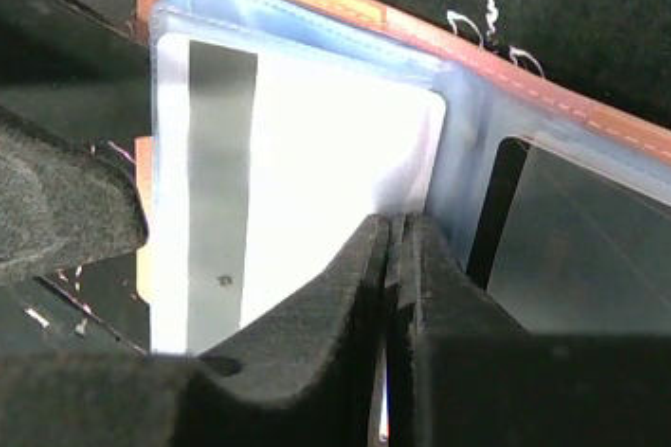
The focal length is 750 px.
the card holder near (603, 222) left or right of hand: right
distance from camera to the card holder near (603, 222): 12.4 centimeters
